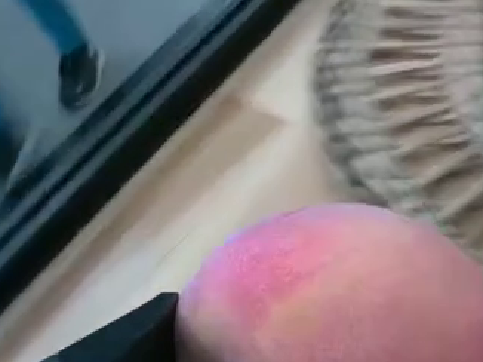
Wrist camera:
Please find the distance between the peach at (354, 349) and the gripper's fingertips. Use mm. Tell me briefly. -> Something like 33 millimeters.
